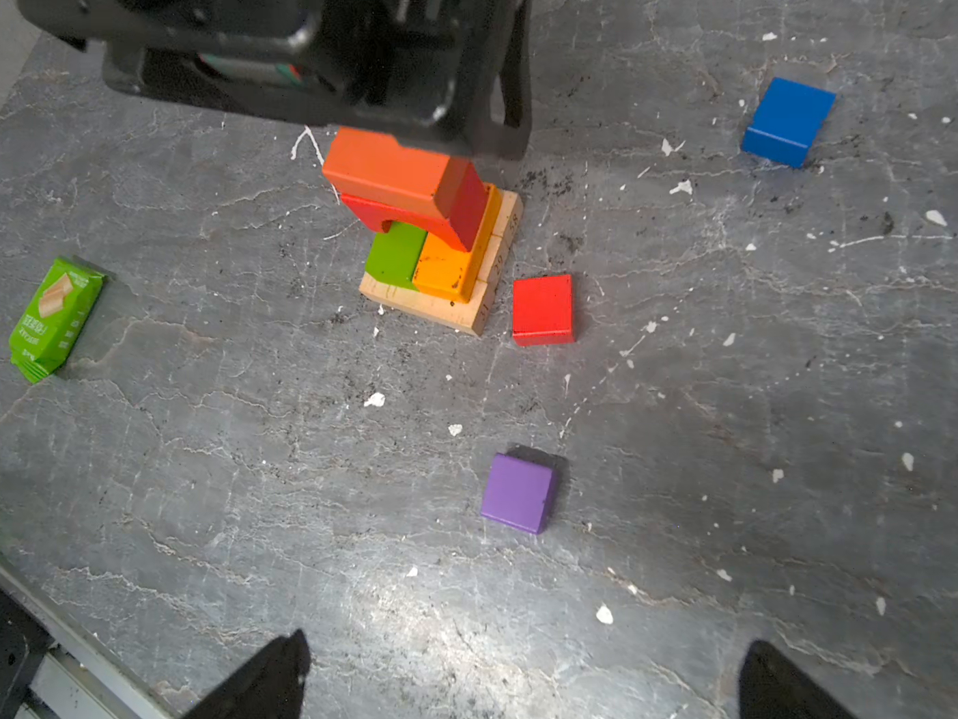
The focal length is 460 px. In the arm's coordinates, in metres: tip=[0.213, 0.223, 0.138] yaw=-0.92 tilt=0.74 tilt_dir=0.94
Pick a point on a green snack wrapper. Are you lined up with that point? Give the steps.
Green snack wrapper: at (60, 307)
Where the gripper would land if it went straight down: (586, 581)
Gap right in the picture ≈ -0.361 m
Gap up in the picture ≈ 0.165 m
Picture right, in the arm's axes = (cos(yaw), sin(yaw)) = (cos(-0.92), sin(-0.92)) = (0.606, -0.796)
Picture up, in the arm's axes = (-sin(yaw), cos(yaw)) = (0.796, 0.606)
Move = gap right × picture right + gap up × picture up = -0.361 × (0.606, -0.796) + 0.165 × (0.796, 0.606) = (-0.087, 0.387) m
Goal = tip + move = (0.213, 0.223) + (-0.087, 0.387) = (0.126, 0.610) m
Distance to move = √((-0.087)² + 0.387²) = 0.397 m
Lined up (within 0.02 m)? 0.397 ≥ 0.02, so no
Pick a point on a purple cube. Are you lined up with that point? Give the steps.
Purple cube: at (519, 486)
Where the gripper would land if it went straight down: (586, 581)
Gap right in the picture ≈ -0.028 m
Gap up in the picture ≈ 0.040 m
Picture right, in the arm's axes = (cos(yaw), sin(yaw)) = (cos(-0.92), sin(-0.92)) = (0.606, -0.796)
Picture up, in the arm's axes = (-sin(yaw), cos(yaw)) = (0.796, 0.606)
Move = gap right × picture right + gap up × picture up = -0.028 × (0.606, -0.796) + 0.040 × (0.796, 0.606) = (0.015, 0.047) m
Goal = tip + move = (0.213, 0.223) + (0.015, 0.047) = (0.228, 0.270) m
Distance to move = √(0.015² + 0.047²) = 0.049 m
Lined up (within 0.02 m)? 0.049 ≥ 0.02, so no
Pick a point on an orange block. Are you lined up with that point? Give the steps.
Orange block: at (410, 179)
Where the gripper would land if it went straight down: (586, 581)
Gap right in the picture ≈ -0.059 m
Gap up in the picture ≈ 0.157 m
Picture right, in the arm's axes = (cos(yaw), sin(yaw)) = (cos(-0.92), sin(-0.92)) = (0.606, -0.796)
Picture up, in the arm's axes = (-sin(yaw), cos(yaw)) = (0.796, 0.606)
Move = gap right × picture right + gap up × picture up = -0.059 × (0.606, -0.796) + 0.157 × (0.796, 0.606) = (0.089, 0.142) m
Goal = tip + move = (0.213, 0.223) + (0.089, 0.142) = (0.302, 0.365) m
Distance to move = √(0.089² + 0.142²) = 0.168 m
Lined up (within 0.02 m)? 0.168 ≥ 0.02, so no
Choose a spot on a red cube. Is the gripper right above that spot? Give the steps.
Red cube: at (543, 296)
Where the gripper would land if it went straight down: (586, 581)
Gap right in the picture ≈ -0.015 m
Gap up in the picture ≈ 0.129 m
Picture right, in the arm's axes = (cos(yaw), sin(yaw)) = (cos(-0.92), sin(-0.92)) = (0.606, -0.796)
Picture up, in the arm's axes = (-sin(yaw), cos(yaw)) = (0.796, 0.606)
Move = gap right × picture right + gap up × picture up = -0.015 × (0.606, -0.796) + 0.129 × (0.796, 0.606) = (0.094, 0.090) m
Goal = tip + move = (0.213, 0.223) + (0.094, 0.090) = (0.307, 0.313) m
Distance to move = √(0.094² + 0.090²) = 0.130 m
Lined up (within 0.02 m)? 0.130 ≥ 0.02, so no
